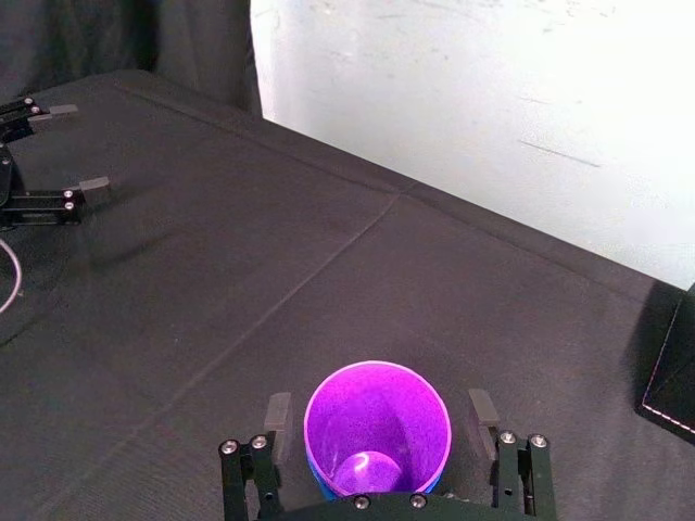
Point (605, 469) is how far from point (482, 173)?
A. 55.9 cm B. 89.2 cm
A
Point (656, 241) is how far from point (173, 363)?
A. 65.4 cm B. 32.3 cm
A
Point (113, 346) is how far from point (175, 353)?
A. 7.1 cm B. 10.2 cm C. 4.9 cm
C
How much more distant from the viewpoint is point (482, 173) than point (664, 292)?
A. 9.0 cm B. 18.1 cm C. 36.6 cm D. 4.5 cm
C
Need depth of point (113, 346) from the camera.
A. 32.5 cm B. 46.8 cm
A
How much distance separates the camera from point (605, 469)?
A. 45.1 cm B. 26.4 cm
B
